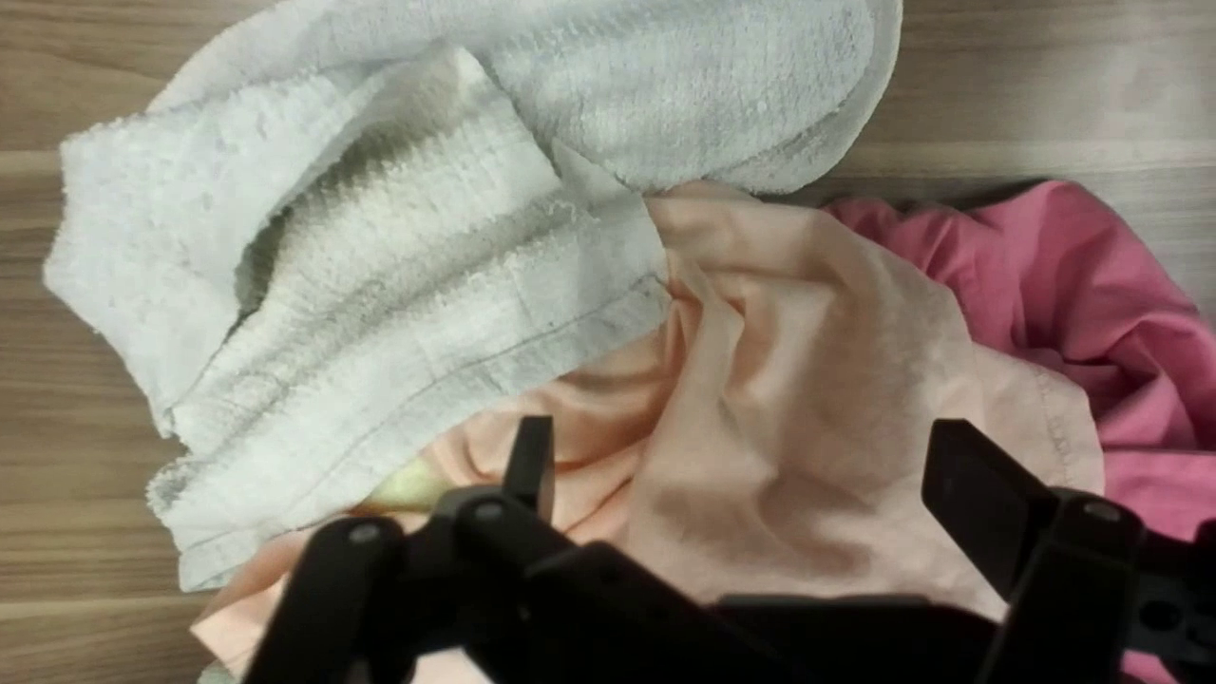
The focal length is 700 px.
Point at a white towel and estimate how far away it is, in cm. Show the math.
Position in the image: (318, 335)
Endpoints: (128, 369), (589, 163)
Apparent size = √((589 - 128)² + (369 - 163)²) = 505 px
Real size ≈ 16.4 cm
Depth = focal length × real size / apparent size = 700 × 16.4 / 505 = 22.7 cm
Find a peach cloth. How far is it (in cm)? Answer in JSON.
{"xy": [745, 424], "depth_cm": 20.3}
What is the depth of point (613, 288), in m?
0.205
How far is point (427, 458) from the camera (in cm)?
22.0
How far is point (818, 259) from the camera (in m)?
0.224
